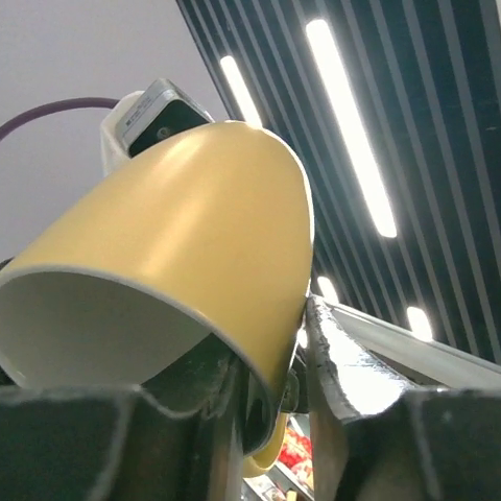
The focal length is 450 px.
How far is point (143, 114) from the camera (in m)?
0.233
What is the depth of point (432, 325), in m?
2.864
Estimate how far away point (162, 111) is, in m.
0.228
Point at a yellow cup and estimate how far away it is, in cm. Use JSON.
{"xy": [172, 260], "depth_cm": 9.7}
